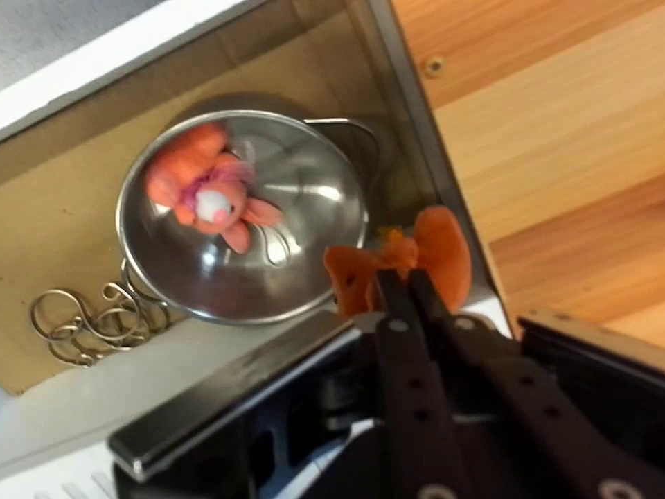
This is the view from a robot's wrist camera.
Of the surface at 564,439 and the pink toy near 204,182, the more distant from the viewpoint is the pink toy near 204,182.
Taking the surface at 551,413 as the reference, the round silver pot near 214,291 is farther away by 7.3in.
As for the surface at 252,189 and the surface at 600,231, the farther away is the surface at 252,189.
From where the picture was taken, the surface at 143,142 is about 10.6in away.
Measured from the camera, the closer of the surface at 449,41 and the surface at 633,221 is the surface at 449,41.
